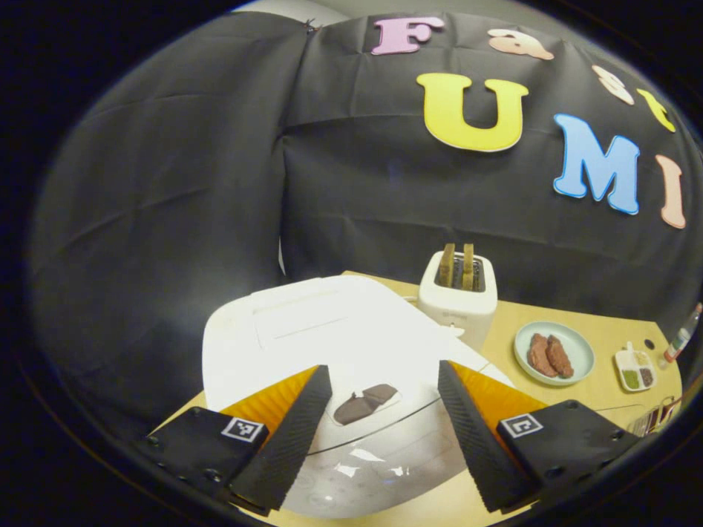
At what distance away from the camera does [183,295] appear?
0.656 meters

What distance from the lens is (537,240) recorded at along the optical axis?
20.93 inches

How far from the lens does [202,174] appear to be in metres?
0.612

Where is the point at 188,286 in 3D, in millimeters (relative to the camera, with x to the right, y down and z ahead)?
(-559, 87, 670)

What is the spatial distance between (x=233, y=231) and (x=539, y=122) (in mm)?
1076

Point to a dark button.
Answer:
(363, 404)

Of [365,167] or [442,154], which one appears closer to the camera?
[442,154]

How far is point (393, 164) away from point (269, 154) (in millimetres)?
495

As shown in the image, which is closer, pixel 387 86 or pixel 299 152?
pixel 387 86

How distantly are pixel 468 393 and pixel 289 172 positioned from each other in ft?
3.128

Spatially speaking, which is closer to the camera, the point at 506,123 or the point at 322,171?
the point at 506,123

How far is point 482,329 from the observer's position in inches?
12.73

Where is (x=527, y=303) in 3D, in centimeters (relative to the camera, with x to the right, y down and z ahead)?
(56.2, 15.0, 60.1)

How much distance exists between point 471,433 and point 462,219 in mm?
666

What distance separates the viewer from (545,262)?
1.749 ft

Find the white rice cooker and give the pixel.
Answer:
(318,333)

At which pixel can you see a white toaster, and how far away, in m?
(458, 296), 0.347 m

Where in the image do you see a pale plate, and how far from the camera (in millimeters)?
[554,353], 313 millimeters

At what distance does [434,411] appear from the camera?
13.3 cm

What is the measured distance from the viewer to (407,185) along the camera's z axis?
66.6cm

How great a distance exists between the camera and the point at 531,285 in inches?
22.80
